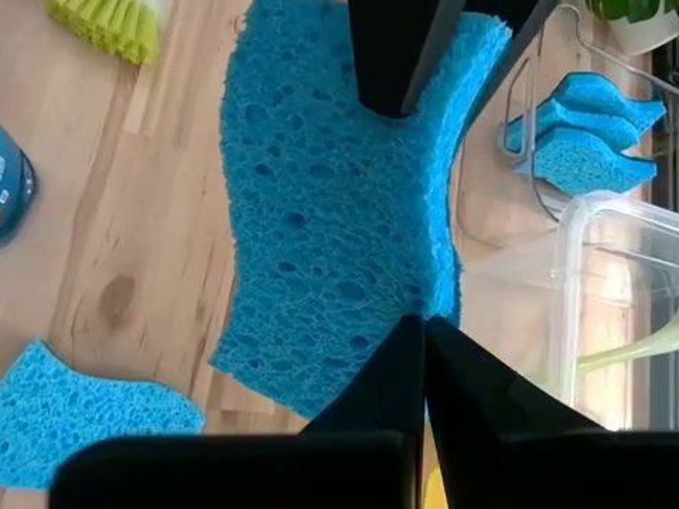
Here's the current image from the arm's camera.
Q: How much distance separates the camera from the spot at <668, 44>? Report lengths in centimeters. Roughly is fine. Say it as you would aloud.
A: Forty-eight centimetres
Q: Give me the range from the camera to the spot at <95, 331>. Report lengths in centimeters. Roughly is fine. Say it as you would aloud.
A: Twenty-nine centimetres
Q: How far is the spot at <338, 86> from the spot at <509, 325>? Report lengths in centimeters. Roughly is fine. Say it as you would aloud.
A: Thirty-three centimetres
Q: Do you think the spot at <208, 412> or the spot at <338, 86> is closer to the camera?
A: The spot at <338, 86>
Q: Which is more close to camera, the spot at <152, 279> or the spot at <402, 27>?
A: The spot at <402, 27>
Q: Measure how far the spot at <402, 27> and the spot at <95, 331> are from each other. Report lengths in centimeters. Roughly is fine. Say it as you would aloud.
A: Twenty-seven centimetres
